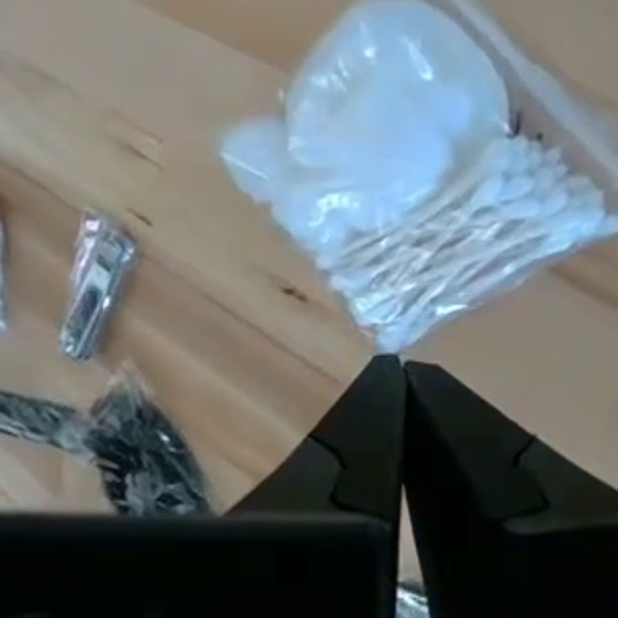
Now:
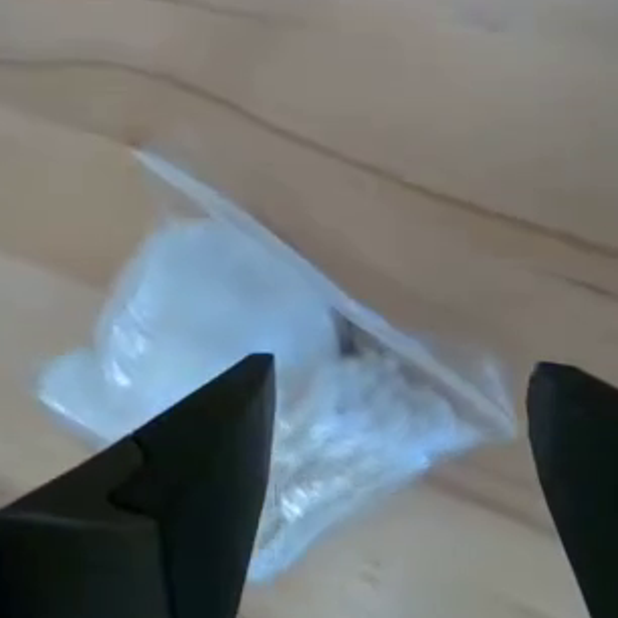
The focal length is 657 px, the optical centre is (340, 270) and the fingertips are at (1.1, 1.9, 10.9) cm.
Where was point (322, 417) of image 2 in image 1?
[486, 185]
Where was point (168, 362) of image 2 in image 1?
[342, 132]
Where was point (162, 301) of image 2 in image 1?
[355, 67]
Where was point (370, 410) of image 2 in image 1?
[534, 182]
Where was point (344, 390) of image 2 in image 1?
[511, 162]
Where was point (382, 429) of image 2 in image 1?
[542, 199]
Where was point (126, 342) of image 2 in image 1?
[309, 109]
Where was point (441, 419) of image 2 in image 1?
[592, 208]
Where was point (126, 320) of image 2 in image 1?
[312, 89]
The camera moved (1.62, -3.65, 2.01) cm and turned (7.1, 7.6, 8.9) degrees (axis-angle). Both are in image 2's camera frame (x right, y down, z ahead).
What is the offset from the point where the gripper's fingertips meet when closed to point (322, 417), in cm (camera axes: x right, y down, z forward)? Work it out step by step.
Match in image 1: (486, 185)
Lens distortion: small
Without the rotation = (486, 185) rotated by (-7.1, -7.6, -8.9) degrees = (388, 253)
Parallax in y = 253 - 417 = -164 px
Pixels from centre = 253 - 270 = -17 px
Depth = (focal length * move down - pixels from centre * move ahead) / parallax = (657 * (-3.65) - (-17) * 2.01) / (-164) = (-2398.05 - (-34.17)) / (-164) = -2363.88 / (-164) = 14.4 cm
Right of the camera = (x - centre x) * depth / focal length = (322 - 340) * 14.4 / 657 = -0.4 cm
Down from the camera = (y - centre y) * depth / focal length = (417 - 270) * 14.4 / 657 = 3.2 cm
From the fingertips = (right, down, depth) - fingertips = (-0.4, 3.2, 14.4) - (1.1, 1.9, 10.9) = (-1.5, 1.3, 3.5) cm
Between the fingers? no
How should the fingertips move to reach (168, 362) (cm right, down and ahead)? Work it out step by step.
Match in image 1: (342, 132)
Lens distortion: small
Without the rotation = (342, 132) rotated by (-7.1, -7.6, -8.9) degrees = (240, 222)
Parallax in y = 222 - 362 = -140 px
Pixels from centre = 222 - 270 = -48 px
Depth = (focal length * move down - pixels from centre * move ahead) / parallax = (657 * (-3.65) - (-48) * 2.01) / (-140) = (-2398.05 - (-96.48)) / (-140) = -2301.57 / (-140) = 16.4 cm
Right of the camera = (x - centre x) * depth / focal length = (168 - 340) * 16.4 / 657 = -4.3 cm
Down from the camera = (y - centre y) * depth / focal length = (362 - 270) * 16.4 / 657 = 2.3 cm
From the fingertips = (right, down, depth) - fingertips = (-4.3, 2.3, 16.4) - (1.1, 1.9, 10.9) = (-5.4, 0.4, 5.5) cm
Between the fingers? no
